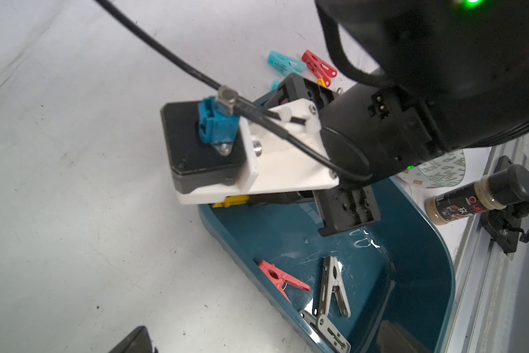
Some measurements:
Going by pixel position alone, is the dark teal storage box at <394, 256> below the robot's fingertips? No.
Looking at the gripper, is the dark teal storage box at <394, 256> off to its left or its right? Right!
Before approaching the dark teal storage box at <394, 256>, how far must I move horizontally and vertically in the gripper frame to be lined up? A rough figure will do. The gripper should go 16 cm to the right and 9 cm down.
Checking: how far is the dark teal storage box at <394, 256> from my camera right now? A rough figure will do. Depth: 28 cm.
